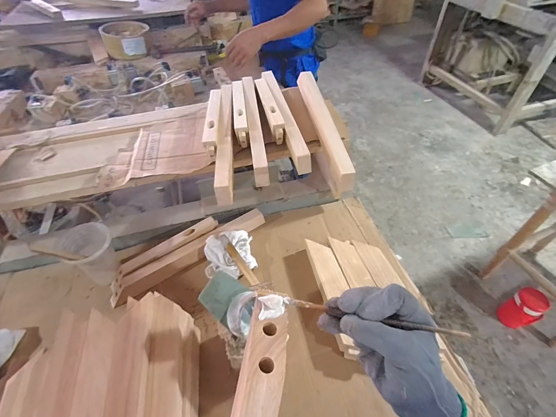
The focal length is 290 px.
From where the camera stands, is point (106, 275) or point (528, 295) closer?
point (106, 275)

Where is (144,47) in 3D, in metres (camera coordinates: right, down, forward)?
(-0.693, -0.838, 1.530)

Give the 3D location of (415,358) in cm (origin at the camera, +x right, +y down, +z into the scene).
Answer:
(11.2, 12.2, 23.9)

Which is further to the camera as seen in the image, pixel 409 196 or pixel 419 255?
pixel 409 196

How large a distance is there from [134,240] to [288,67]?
3.292 ft

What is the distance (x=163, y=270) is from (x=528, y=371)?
62.19 inches

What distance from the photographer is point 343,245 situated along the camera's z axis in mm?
779

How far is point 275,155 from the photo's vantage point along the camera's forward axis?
0.728 meters

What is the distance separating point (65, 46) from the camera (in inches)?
67.34

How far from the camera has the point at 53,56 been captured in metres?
1.713

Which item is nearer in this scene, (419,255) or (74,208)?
(419,255)

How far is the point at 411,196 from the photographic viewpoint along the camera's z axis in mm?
2000

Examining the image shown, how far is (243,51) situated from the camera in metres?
1.155

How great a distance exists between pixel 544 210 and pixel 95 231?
5.109ft

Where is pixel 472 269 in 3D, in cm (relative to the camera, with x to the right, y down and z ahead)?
(105.9, 33.3, 160.6)

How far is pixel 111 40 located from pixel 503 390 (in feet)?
8.005

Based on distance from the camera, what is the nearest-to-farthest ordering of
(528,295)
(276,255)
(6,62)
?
(276,255)
(528,295)
(6,62)

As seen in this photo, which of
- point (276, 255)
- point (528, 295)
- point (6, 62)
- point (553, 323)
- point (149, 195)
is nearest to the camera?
point (276, 255)

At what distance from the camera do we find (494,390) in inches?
48.27

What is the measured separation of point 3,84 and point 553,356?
310.5 cm

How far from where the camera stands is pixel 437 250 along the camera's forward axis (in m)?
1.683

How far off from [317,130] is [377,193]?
146.5 centimetres

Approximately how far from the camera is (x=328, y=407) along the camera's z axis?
58.0cm
